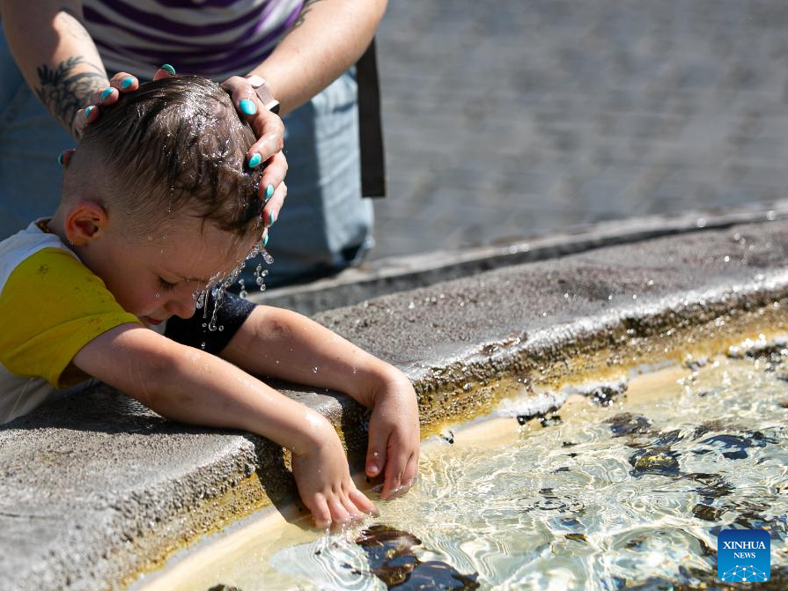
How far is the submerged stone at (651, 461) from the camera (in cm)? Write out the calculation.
Edges: (629, 462), (678, 461)
Real size ≈ 9.6 cm
Size in pixels = √((678 − 629)² + (462 − 461)²) = 49 px
Focal length ≈ 1170 px
Distance from the camera = focal length × real size ÷ size in pixels = 1170 × 9.6 ÷ 49 = 229.2 cm
